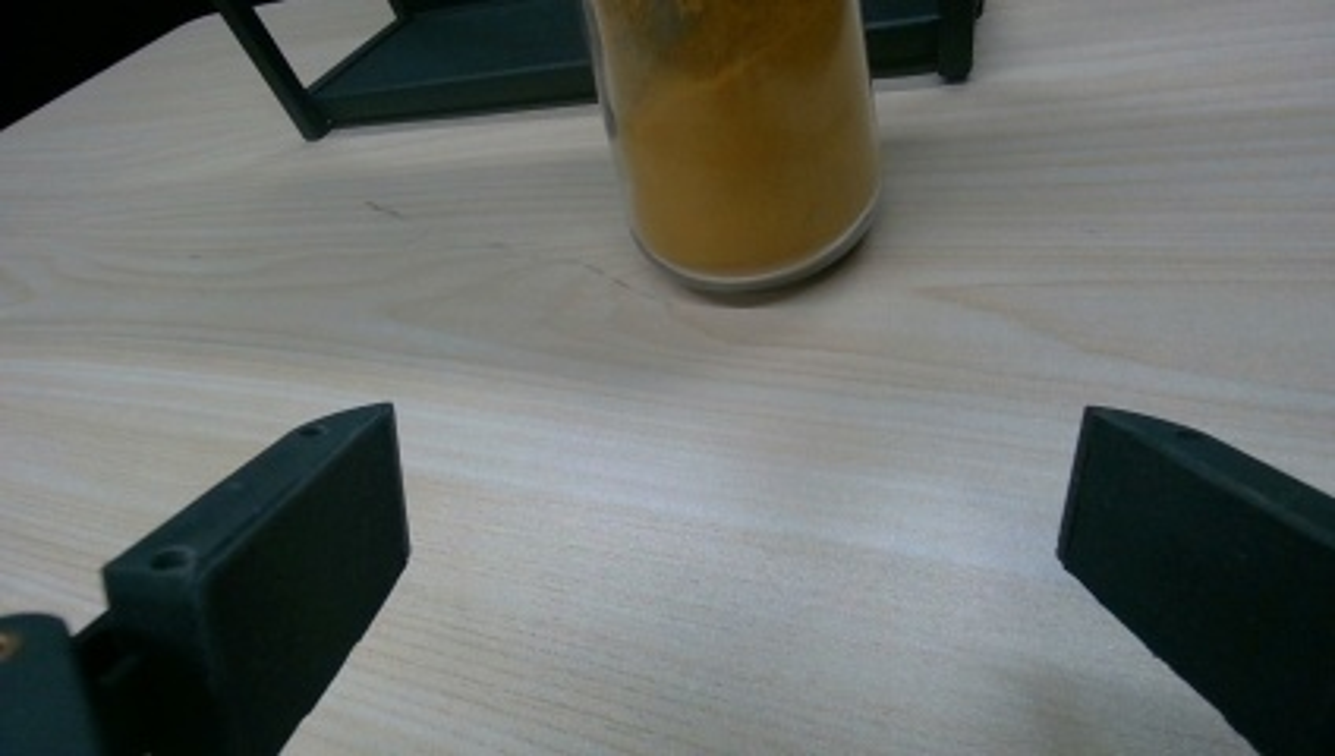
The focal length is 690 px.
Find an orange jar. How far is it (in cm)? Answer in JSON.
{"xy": [741, 143], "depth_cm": 21.8}
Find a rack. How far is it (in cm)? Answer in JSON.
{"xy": [458, 64], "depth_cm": 43.0}
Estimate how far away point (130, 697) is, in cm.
5.4
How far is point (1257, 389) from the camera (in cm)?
18.3
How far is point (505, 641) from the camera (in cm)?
18.5
